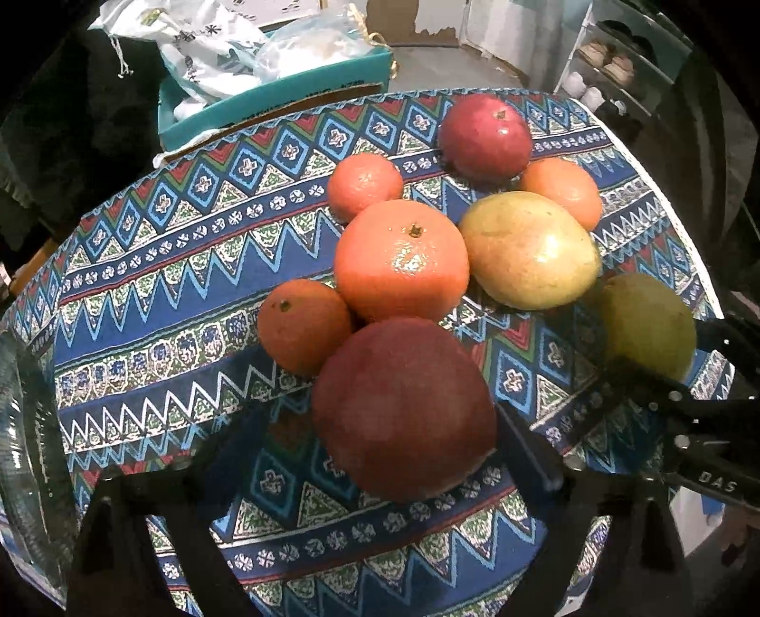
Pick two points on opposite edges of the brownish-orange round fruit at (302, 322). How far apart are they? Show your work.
Real span ≈ 4.1 cm
Edges: (272, 358), (332, 289)
Apparent span = √((332 - 272)² + (358 - 289)²) = 91 px
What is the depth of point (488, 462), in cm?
13.4
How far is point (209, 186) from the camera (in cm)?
17.4
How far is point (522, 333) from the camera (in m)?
0.164
